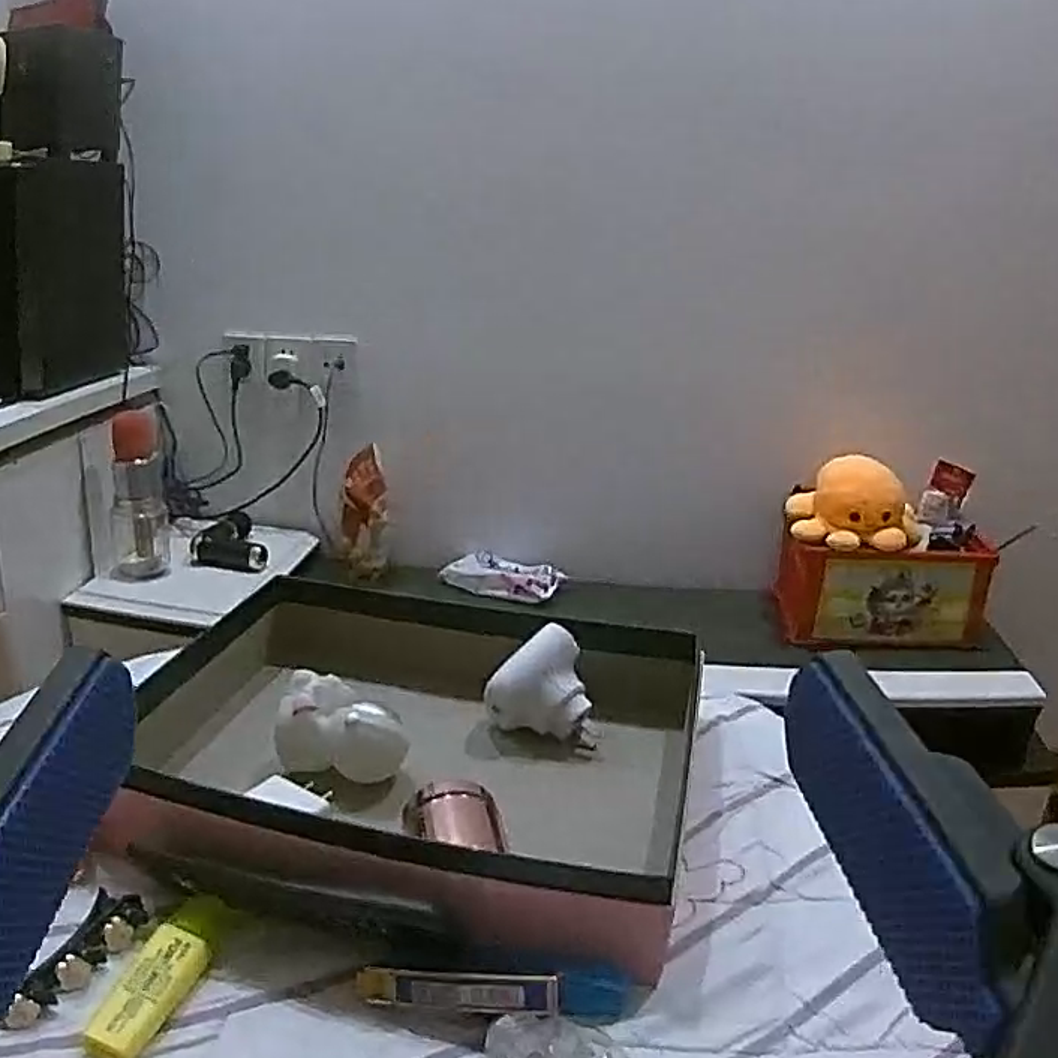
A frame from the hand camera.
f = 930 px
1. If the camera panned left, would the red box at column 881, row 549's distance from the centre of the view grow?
yes
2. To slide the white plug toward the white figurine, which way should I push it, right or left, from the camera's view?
left
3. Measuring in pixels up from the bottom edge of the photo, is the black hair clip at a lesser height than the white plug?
yes
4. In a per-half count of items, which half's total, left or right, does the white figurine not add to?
right
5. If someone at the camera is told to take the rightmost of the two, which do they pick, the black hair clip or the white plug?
the white plug
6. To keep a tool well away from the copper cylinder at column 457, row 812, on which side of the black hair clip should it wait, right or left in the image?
left
